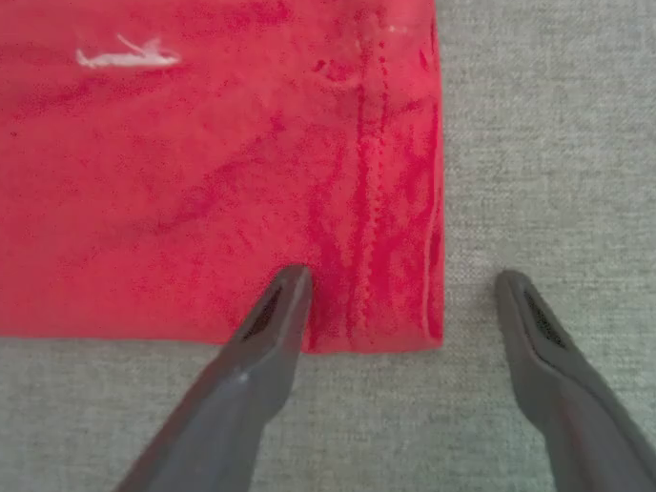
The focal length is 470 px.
1. Point [547, 221] is how far from the camera? I need it in centimeters. Return JSON.
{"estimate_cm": 9.6}
2. How far does point [65, 308] lie from the point of view of this shot? I need it in centimeters. Return JSON.
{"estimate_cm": 11.8}
3. is point [97, 359] more distant from the lens than point [620, 221]
Return JSON.
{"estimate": true}
